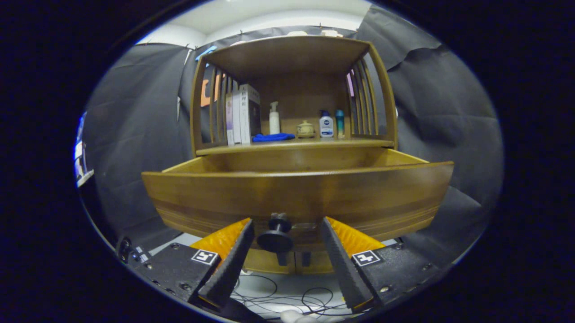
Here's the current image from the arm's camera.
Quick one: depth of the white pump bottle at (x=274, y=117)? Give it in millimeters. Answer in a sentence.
The white pump bottle at (x=274, y=117) is at a depth of 595 mm.
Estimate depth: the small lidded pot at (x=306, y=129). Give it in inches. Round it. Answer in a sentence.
From the lens, the small lidded pot at (x=306, y=129) is about 22 in away.
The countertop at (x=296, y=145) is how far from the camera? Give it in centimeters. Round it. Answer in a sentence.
The countertop at (x=296, y=145) sits 31 cm from the camera.
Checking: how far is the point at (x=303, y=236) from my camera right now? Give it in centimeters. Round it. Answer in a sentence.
Measured from the camera, the point at (x=303, y=236) is 15 cm away.
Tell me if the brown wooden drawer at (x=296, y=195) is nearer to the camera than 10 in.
yes
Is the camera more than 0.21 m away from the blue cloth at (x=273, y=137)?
yes
